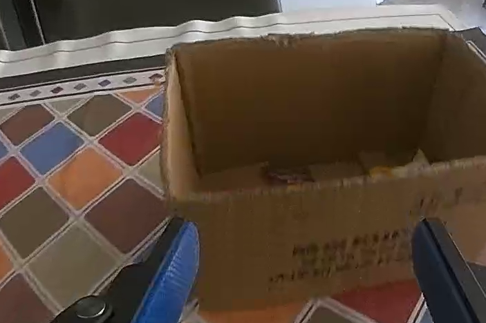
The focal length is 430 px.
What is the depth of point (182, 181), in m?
0.252
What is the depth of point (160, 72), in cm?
54.8
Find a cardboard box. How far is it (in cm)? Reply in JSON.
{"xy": [276, 128], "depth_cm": 37.2}
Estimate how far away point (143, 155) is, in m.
0.428
